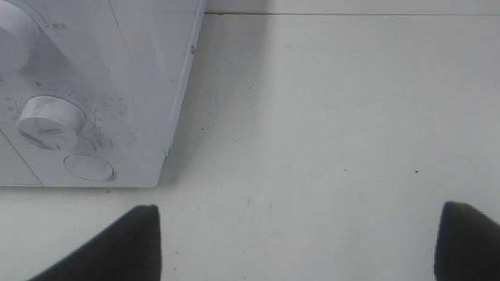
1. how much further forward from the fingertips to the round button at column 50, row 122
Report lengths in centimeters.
17.6cm
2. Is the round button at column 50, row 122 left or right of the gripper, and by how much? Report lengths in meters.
Left by 0.150m
